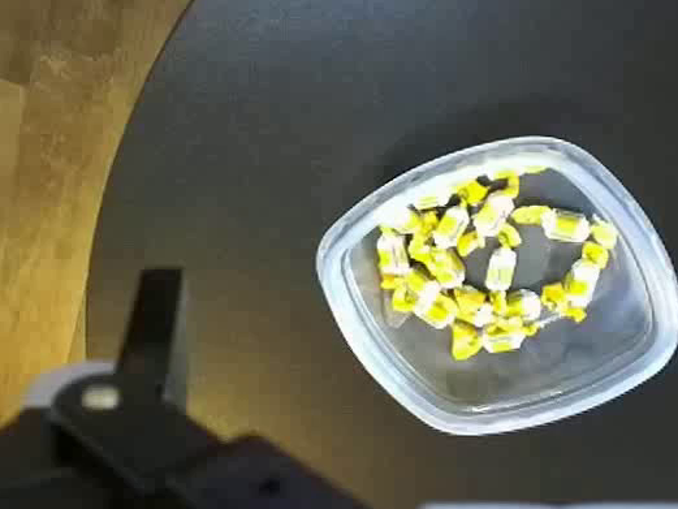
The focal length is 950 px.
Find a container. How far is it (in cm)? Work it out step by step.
Position in the image: (578, 365)
Endpoints: (354, 353), (649, 224)
Size in pixels = √((649 - 354)² + (353 - 224)²) = 322 px
Real size ≈ 18.3 cm
Depth = focal length · real size / size in pixels = 950 · 18.3 / 322 = 54.0 cm
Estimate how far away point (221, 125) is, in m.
0.544
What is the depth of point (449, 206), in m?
0.544
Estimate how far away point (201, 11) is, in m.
0.512
